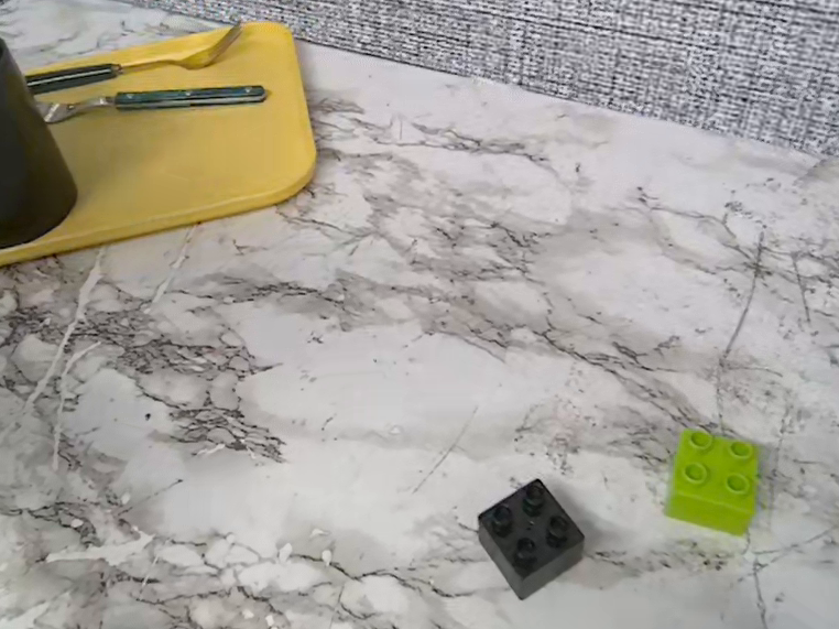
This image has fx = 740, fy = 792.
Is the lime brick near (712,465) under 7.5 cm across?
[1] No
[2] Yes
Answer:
[2]
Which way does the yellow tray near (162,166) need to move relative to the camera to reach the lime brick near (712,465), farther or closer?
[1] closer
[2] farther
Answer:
[1]
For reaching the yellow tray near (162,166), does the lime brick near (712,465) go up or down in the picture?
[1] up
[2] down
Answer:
[1]
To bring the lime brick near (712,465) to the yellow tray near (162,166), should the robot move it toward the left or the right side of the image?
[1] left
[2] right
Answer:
[1]
